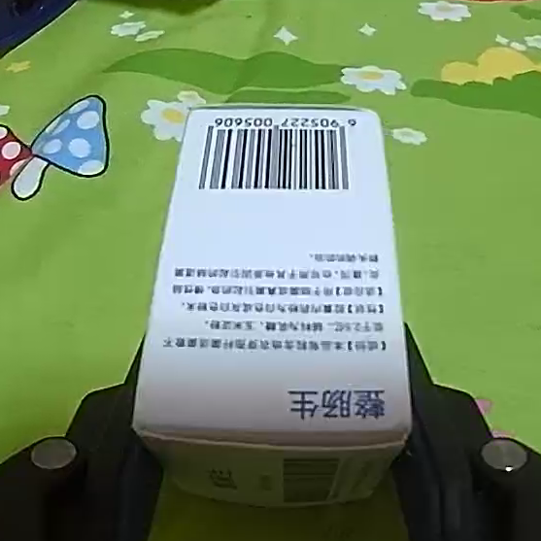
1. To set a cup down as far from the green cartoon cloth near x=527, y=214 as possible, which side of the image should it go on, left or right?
Left
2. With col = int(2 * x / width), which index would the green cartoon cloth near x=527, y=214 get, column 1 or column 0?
Column 1
